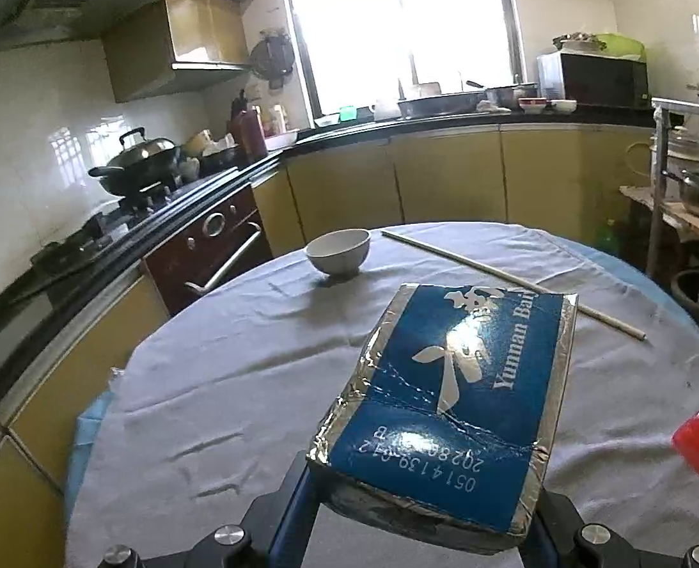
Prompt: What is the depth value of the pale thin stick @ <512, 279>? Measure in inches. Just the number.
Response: 21

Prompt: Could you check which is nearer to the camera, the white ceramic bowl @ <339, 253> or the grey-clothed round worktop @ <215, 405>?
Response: grey-clothed round worktop

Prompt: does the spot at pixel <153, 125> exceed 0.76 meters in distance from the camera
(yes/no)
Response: yes

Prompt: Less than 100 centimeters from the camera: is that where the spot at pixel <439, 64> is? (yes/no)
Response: no

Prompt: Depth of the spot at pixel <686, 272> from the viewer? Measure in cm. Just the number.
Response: 83

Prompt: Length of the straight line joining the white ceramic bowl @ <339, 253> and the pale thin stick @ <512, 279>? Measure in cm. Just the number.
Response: 27

